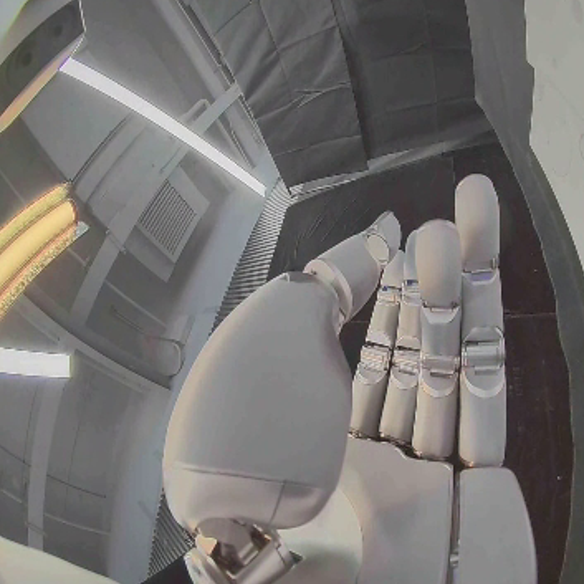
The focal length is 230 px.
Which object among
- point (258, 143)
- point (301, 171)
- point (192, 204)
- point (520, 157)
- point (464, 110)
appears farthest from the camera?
point (258, 143)

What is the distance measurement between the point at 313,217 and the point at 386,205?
440mm

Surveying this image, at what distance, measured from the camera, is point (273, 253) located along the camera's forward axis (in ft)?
4.396

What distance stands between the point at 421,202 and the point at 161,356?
1919 millimetres

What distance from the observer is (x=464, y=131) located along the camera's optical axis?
0.926 m

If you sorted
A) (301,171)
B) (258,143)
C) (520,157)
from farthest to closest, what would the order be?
1. (258,143)
2. (301,171)
3. (520,157)

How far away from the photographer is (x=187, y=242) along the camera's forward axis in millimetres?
1912

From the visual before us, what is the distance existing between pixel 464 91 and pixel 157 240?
2.217 meters

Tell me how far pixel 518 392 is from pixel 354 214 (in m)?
0.948

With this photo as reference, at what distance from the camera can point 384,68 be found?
87.4 cm

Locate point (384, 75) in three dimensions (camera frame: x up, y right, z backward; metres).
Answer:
(0.902, 0.425, -0.897)

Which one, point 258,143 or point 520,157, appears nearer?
point 520,157

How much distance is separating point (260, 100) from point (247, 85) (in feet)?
0.336

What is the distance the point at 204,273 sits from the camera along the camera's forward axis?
6.259 feet

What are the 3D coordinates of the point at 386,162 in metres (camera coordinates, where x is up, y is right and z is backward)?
(0.629, 0.538, -1.189)

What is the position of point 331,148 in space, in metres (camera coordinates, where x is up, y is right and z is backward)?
(0.681, 0.211, -1.222)

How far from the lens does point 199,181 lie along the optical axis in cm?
194.1

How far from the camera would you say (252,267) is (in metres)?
1.416

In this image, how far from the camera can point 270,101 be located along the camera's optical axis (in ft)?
3.659

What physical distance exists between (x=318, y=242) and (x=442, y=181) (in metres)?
0.675

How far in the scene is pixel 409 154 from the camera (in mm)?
1117

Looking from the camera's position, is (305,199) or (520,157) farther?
(305,199)

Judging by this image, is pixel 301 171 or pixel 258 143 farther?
pixel 258 143
